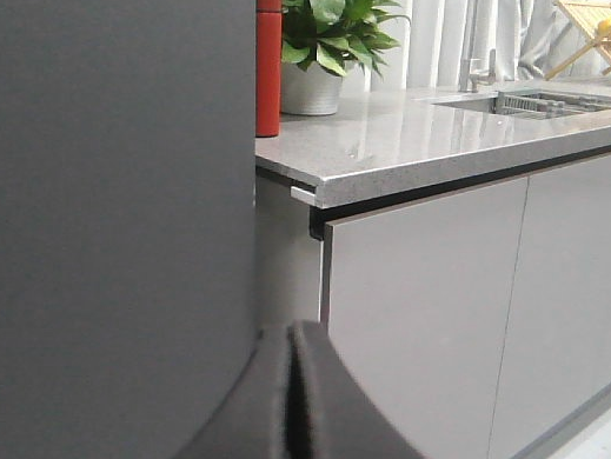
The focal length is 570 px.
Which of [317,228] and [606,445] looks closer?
[317,228]

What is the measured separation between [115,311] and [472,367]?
0.741 metres

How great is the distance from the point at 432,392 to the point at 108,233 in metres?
0.683

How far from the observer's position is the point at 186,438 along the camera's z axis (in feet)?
1.967

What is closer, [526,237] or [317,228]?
[317,228]

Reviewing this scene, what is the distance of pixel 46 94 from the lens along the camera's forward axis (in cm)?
39.2

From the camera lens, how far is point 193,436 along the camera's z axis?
1.987ft

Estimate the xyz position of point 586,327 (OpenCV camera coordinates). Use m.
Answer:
(0.635, 0.221, 1.338)

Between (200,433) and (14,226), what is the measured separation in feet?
1.264

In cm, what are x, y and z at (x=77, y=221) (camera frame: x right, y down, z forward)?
(-17.8, -0.6, 44.8)

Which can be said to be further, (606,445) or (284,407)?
(606,445)

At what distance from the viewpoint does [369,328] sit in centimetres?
83.4

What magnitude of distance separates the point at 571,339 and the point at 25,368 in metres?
1.169

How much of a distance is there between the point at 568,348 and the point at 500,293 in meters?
0.371

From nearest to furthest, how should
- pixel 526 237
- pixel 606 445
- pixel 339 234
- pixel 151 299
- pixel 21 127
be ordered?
1. pixel 21 127
2. pixel 151 299
3. pixel 339 234
4. pixel 526 237
5. pixel 606 445

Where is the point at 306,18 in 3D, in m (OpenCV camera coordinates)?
(0.002, -0.363, 0.977)

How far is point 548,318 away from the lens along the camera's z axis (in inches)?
46.63

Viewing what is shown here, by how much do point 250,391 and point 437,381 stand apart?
3.130 ft

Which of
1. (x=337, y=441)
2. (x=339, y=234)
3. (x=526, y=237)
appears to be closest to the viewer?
(x=337, y=441)

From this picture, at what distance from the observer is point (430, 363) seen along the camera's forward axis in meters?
0.954

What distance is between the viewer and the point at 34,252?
16.81 inches

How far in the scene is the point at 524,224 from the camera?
101.5 cm

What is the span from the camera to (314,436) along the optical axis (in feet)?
0.250
